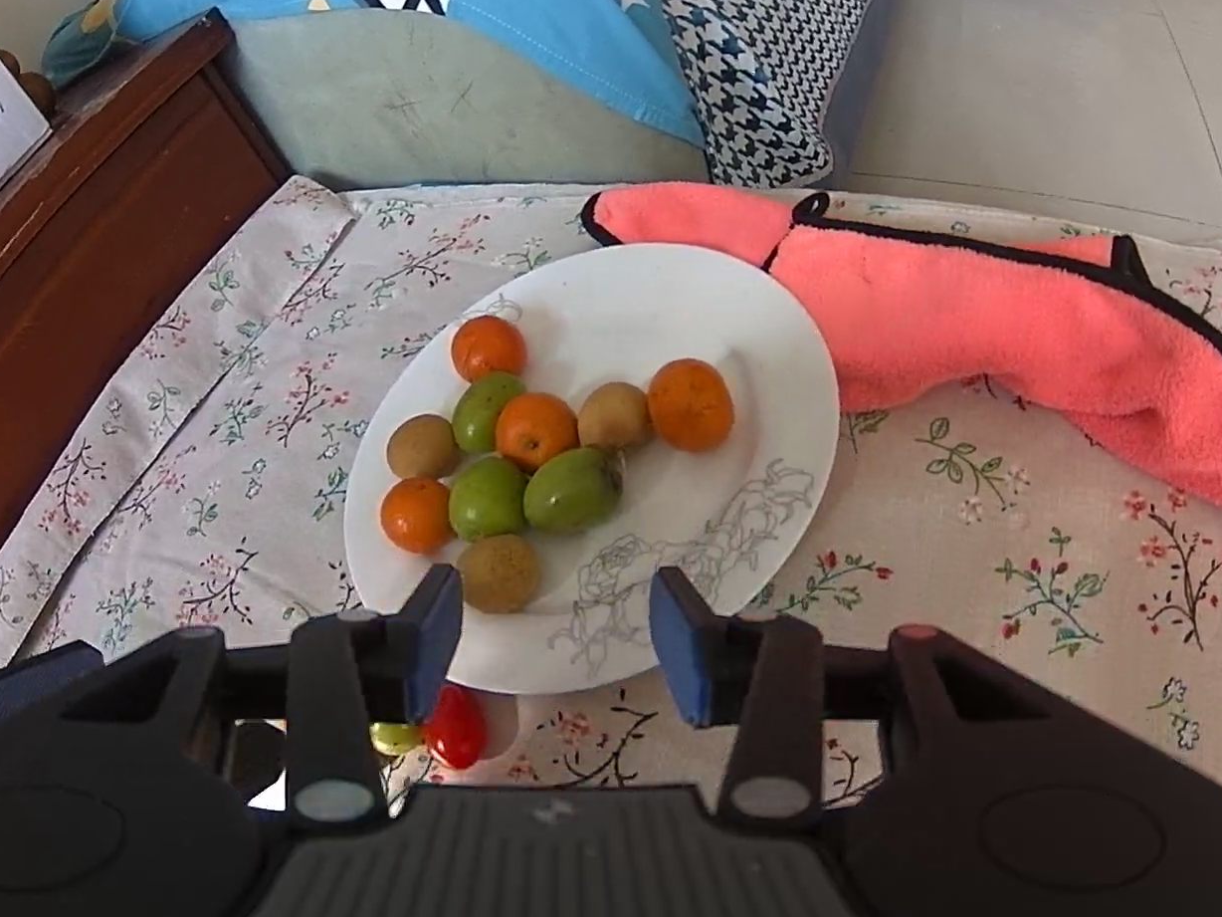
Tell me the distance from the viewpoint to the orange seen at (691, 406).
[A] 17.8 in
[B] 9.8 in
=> [B]
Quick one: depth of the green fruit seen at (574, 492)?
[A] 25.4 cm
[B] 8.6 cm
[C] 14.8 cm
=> [A]
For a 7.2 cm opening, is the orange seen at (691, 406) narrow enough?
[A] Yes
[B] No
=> [A]
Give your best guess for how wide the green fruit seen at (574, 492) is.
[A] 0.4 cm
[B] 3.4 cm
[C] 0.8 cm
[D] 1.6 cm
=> [B]
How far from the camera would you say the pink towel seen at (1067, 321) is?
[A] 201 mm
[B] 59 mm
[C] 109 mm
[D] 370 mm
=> [A]
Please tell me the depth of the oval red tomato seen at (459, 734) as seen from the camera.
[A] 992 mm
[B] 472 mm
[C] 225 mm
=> [C]
